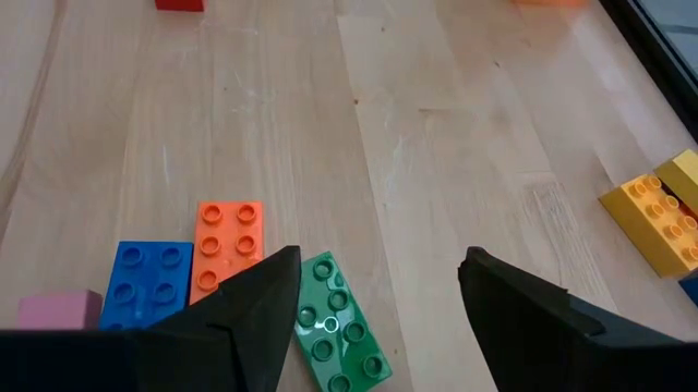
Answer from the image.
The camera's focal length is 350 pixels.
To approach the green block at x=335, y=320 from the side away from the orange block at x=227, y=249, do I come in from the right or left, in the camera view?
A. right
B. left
A
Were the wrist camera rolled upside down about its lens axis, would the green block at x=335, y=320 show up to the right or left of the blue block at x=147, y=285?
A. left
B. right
A
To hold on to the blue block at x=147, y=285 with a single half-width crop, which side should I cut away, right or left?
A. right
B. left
A
